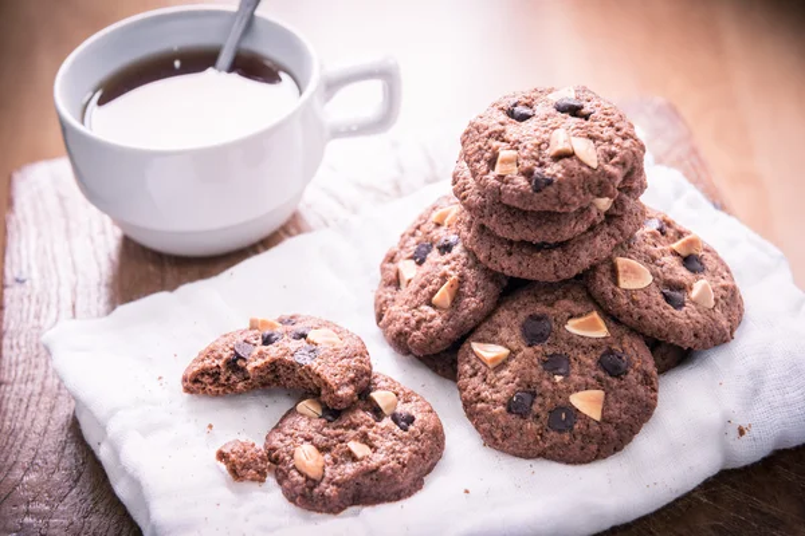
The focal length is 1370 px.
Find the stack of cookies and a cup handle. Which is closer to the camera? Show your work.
Stack of cookies: at (554, 280), depth ≈ 41.5 cm
Cup handle: at (377, 114), depth ≈ 51.0 cm
Compare the depths: 41.5 < 51.0
Closer: stack of cookies
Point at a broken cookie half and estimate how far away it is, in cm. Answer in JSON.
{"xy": [283, 361], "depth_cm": 42.6}
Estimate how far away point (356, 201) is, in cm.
53.7
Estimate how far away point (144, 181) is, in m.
0.46
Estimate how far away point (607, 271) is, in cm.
42.4
